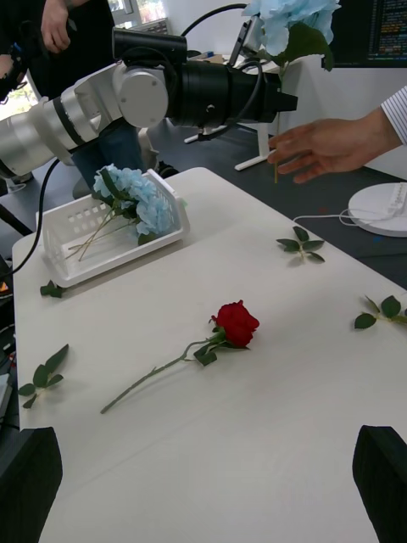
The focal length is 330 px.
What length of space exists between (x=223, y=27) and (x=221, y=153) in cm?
113.4

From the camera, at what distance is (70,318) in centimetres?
75.9

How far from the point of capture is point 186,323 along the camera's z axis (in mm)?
675

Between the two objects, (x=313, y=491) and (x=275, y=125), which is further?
(x=275, y=125)

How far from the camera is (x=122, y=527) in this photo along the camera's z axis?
1.405 feet

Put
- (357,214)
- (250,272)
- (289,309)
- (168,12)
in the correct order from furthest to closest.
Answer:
1. (168,12)
2. (357,214)
3. (250,272)
4. (289,309)

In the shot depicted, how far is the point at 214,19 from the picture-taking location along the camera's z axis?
10.196 ft

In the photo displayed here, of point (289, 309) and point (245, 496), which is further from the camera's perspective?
point (289, 309)

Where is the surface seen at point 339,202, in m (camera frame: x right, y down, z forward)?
(0.926, -0.465, 2.194)

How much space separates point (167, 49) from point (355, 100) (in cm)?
228.6

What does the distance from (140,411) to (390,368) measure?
1.327 feet

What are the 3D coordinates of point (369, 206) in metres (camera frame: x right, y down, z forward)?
(1.035, -0.403, 2.019)

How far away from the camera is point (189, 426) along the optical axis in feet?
1.68

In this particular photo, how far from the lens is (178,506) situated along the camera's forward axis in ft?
1.42

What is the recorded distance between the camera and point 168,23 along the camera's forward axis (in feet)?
12.64

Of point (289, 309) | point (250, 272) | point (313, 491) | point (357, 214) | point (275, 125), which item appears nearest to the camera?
point (313, 491)

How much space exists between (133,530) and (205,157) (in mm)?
3160

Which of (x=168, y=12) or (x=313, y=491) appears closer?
(x=313, y=491)

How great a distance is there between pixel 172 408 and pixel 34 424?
24.7 cm

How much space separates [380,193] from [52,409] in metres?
2.18

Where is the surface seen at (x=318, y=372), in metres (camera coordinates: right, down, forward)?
(0.192, 0.160, 0.536)

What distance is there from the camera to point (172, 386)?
1.874ft

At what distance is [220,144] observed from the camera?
338.9cm
